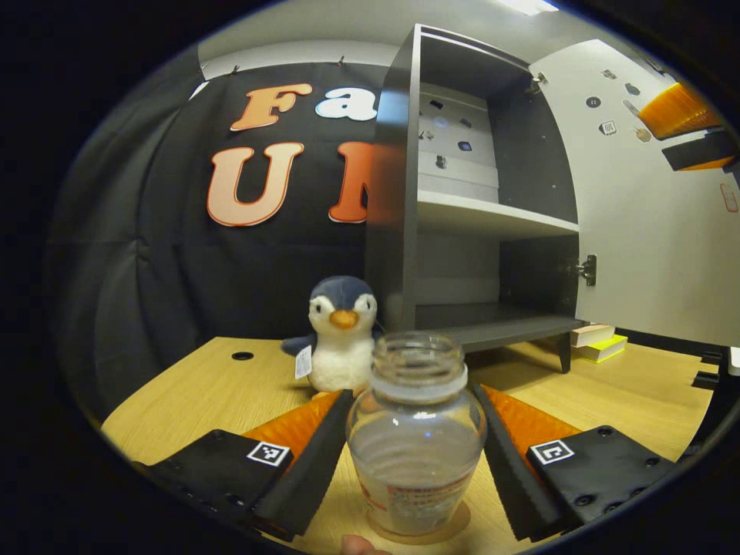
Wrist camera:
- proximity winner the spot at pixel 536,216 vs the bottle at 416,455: bottle at 416,455
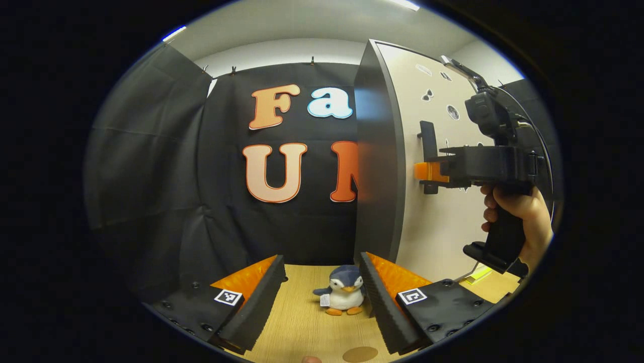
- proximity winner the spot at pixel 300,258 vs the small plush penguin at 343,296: small plush penguin at 343,296
